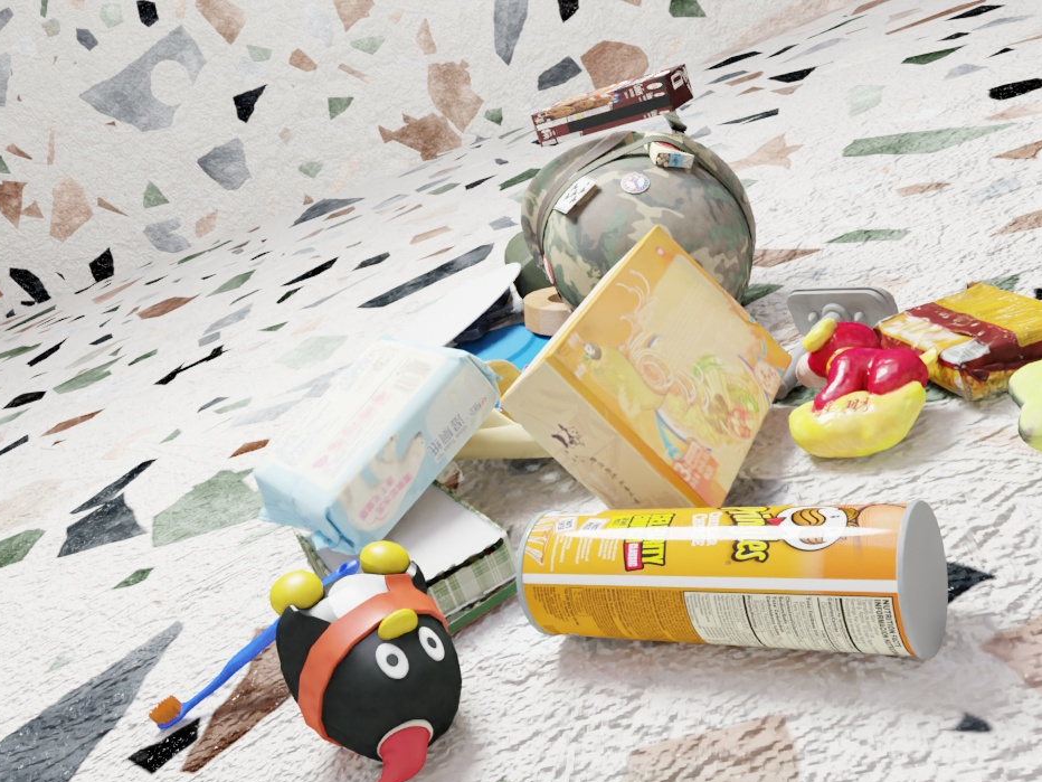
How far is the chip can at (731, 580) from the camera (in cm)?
55.0
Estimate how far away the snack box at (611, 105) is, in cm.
95.3
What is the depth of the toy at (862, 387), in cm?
70.1
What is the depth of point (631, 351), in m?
0.67
